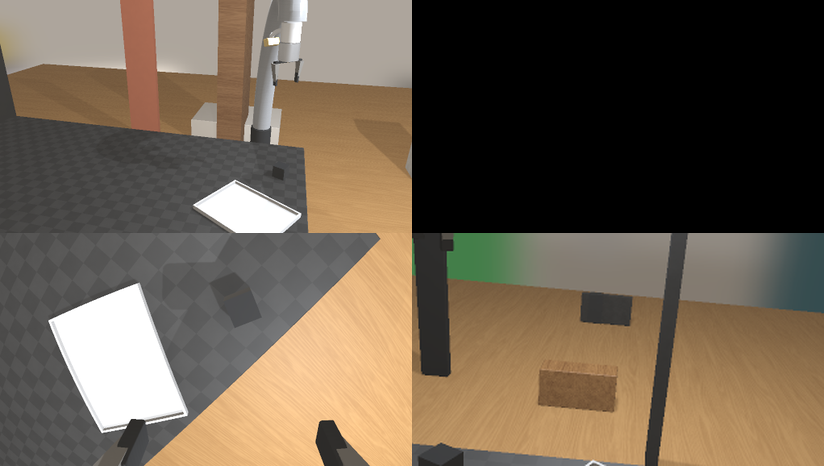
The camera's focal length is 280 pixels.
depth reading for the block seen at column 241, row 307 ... 383 mm
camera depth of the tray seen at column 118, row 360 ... 472 mm
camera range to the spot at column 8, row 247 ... 421 mm
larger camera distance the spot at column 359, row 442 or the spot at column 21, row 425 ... the spot at column 359, row 442
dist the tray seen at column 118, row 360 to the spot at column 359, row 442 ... 1490 mm
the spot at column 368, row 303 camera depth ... 1142 mm
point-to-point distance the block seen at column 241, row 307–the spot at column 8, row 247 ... 450 mm
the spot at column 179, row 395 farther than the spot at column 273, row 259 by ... 80 mm
